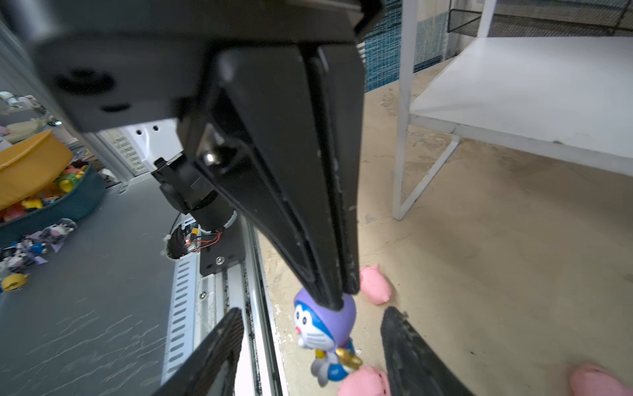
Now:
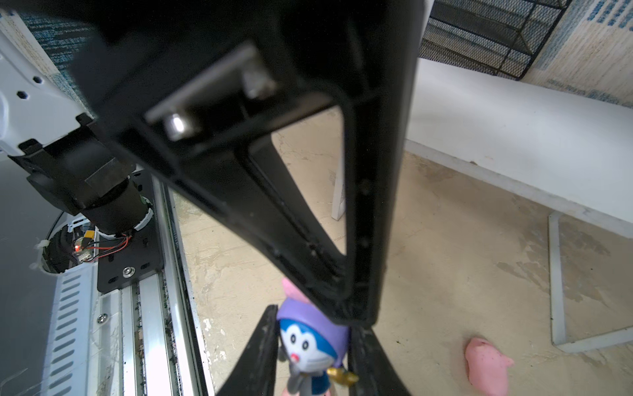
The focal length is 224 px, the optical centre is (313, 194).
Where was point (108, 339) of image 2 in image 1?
[206, 311]
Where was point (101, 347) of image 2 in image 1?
[202, 316]
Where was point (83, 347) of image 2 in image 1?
[191, 315]
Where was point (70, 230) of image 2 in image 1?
[183, 228]
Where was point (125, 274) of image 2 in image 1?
[217, 262]
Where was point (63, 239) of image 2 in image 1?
[178, 234]
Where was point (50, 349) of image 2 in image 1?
[171, 313]
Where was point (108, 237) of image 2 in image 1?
[206, 233]
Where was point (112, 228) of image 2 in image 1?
[208, 225]
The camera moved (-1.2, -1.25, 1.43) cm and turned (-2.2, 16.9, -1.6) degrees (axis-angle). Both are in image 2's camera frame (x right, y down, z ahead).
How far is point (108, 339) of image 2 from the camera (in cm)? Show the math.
Same point in image 1: (206, 311)
Lens distortion: small, but non-square pixels can throw off triangulation
Depth by eye ≈ 24.2 cm
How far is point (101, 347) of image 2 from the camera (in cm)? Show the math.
Same point in image 1: (202, 316)
Lens distortion: small, but non-square pixels can throw off triangulation
Depth by eye ≈ 23.7 cm
